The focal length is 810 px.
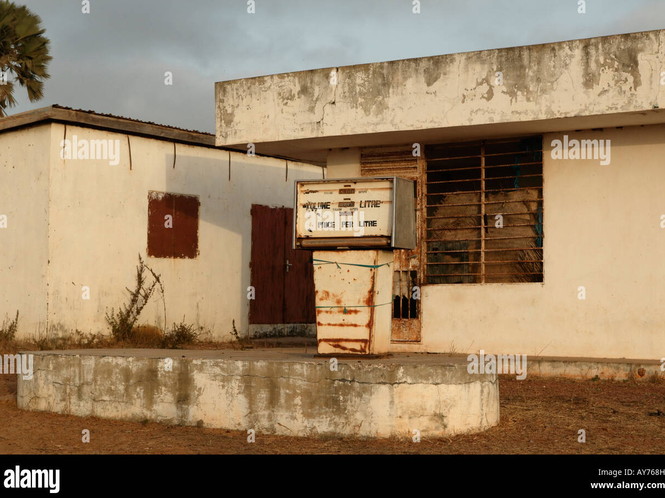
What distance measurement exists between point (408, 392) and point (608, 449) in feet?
5.28

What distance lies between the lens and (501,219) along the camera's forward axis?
10073 mm

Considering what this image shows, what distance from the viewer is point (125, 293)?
12.9 meters

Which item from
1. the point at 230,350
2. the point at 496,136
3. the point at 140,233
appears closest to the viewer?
the point at 230,350

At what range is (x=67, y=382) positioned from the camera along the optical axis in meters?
7.96

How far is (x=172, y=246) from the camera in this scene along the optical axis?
1365 cm

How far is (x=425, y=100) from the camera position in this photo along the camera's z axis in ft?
31.6

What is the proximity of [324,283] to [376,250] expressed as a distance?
1.83ft

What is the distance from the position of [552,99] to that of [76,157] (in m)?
7.22

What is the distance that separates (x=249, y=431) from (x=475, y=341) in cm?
400

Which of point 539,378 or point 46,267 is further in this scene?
point 46,267

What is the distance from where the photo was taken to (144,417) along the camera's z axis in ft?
24.4

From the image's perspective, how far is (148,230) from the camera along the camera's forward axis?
43.6 ft

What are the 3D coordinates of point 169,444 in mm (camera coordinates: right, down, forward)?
(-1320, 1593, 6561)

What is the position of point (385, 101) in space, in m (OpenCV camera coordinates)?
(0.64, -1.79, 9.80)

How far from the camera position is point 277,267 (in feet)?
50.6

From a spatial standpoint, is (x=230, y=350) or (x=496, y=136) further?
(x=496, y=136)

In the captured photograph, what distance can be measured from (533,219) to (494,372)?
345 centimetres

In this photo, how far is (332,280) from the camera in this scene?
7.16 metres

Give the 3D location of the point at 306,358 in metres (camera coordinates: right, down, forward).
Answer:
(-0.23, 0.97, 7.12)

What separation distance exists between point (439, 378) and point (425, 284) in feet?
12.7

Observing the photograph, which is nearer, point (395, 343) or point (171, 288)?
point (395, 343)

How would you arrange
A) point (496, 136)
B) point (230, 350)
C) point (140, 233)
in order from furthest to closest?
point (140, 233), point (496, 136), point (230, 350)
